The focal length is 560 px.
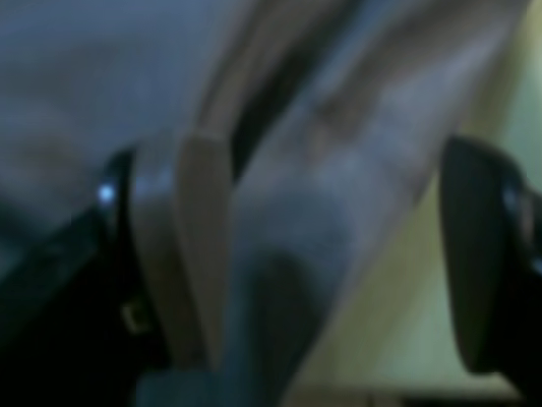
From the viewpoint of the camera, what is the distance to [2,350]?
0.07 metres

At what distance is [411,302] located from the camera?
16.3 centimetres

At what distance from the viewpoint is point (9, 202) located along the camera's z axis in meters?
0.13

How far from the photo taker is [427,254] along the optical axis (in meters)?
0.16

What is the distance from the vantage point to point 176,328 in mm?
90

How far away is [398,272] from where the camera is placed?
0.16 metres

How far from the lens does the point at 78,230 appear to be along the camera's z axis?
89mm

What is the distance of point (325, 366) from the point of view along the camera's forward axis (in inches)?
6.30

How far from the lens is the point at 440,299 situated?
0.16 metres
